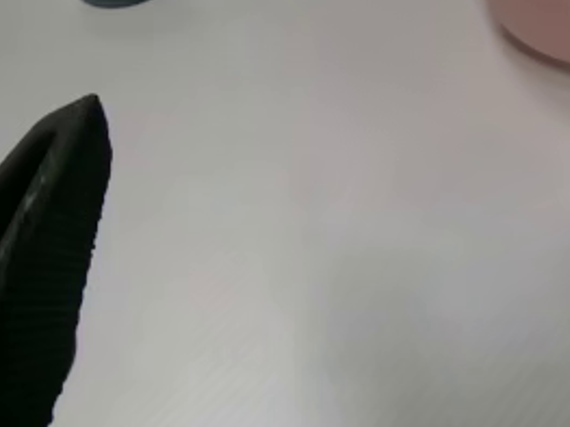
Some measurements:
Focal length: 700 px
Looking through the camera, point <46, 154> is about 10.2 cm away.
From where the picture was taken, point <200, 152> is about 37.5 cm away.
Looking through the camera, point <551, 50> is about 36.0 cm away.
Seen from the camera, point <408, 389> lies at a depth of 28.1 cm.
